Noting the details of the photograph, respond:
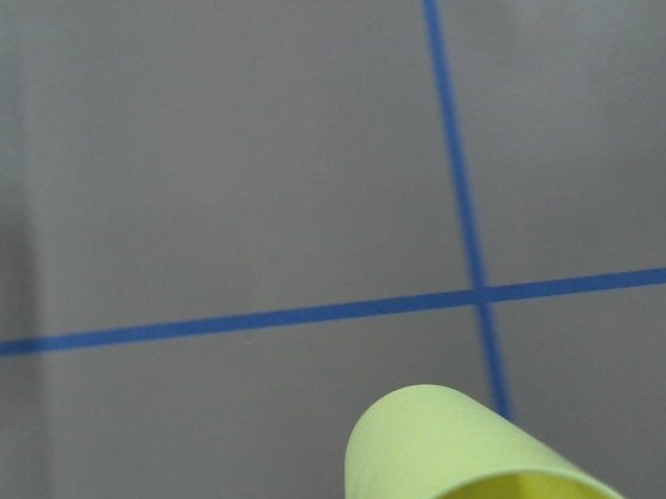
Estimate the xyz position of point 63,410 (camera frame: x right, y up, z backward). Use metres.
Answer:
(-0.172, -0.103, -0.349)

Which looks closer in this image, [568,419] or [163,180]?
[568,419]

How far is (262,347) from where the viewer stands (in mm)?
357

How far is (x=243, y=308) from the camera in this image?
0.361m

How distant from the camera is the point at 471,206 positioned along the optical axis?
14.70 inches

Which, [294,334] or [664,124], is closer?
[294,334]

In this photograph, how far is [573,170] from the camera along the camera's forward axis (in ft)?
1.238

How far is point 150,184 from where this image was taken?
37.5 centimetres

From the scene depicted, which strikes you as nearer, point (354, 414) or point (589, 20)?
point (354, 414)

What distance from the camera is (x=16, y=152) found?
37.9 centimetres

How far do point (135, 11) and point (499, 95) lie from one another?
10.37 inches

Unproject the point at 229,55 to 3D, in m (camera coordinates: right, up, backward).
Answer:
(-0.072, 0.136, -0.392)

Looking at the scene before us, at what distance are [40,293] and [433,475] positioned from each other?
12.37 inches

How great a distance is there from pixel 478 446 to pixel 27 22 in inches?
16.45

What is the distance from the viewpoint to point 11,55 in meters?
0.392

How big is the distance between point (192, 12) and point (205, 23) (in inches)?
0.51

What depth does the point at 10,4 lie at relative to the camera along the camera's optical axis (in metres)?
0.399

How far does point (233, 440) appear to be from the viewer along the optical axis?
0.346m

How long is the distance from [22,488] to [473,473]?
32.2 cm

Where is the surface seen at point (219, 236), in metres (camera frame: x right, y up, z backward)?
(-0.076, 0.008, -0.369)

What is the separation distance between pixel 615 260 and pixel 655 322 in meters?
0.046
